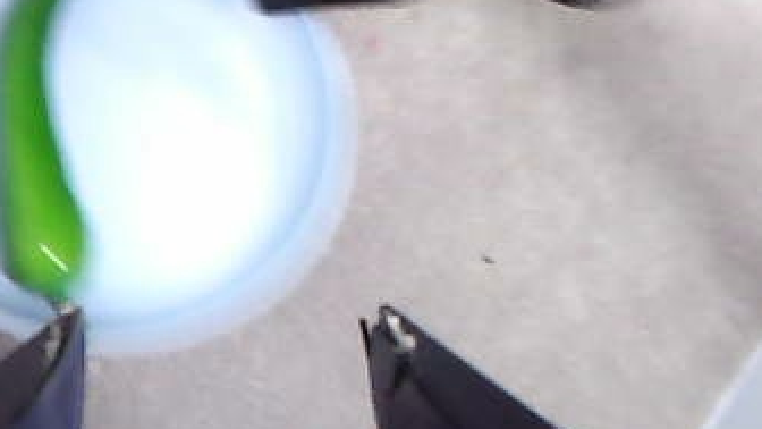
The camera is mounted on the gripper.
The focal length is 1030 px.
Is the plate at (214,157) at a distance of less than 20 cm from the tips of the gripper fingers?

Nope

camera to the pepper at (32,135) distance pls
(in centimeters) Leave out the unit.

37.0

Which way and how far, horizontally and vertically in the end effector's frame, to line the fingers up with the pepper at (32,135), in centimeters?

left by 7.1, down by 5.8

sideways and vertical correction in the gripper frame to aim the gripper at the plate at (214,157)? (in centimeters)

left by 0.6, down by 8.0

